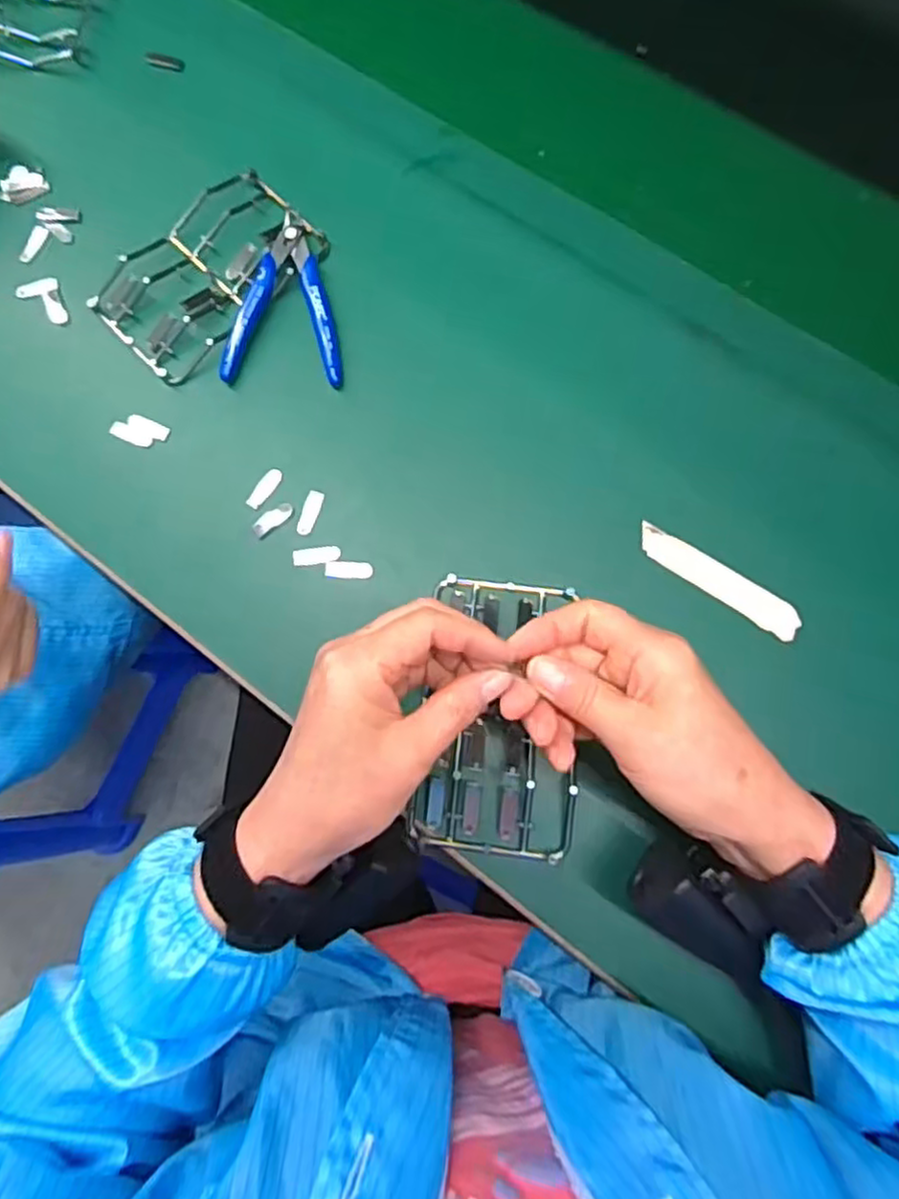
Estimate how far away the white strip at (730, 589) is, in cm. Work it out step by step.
Edges: (640, 536), (799, 631)
Real size ≈ 11.0 cm
Size in pixels = √((799 - 640)² + (631 - 536)²) = 185 px
Focal length ≈ 710 px
Distance = focal length × real size / size in pixels = 710 × 11.0 / 185 = 42.2 cm
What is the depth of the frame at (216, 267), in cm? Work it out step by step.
Edges: (88, 303), (329, 303)
Real size ≈ 16.1 cm
Size in pixels = 329 - 88 = 241 px
Distance = focal length × real size / size in pixels = 710 × 16.1 / 241 = 47.4 cm
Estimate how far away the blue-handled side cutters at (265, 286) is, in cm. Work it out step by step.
Edges: (287, 212), (339, 389)
Real size ≈ 12.2 cm
Size in pixels = √((339 - 287)² + (389 - 212)²) = 184 px
Distance = focal length × real size / size in pixels = 710 × 12.2 / 184 = 47.1 cm
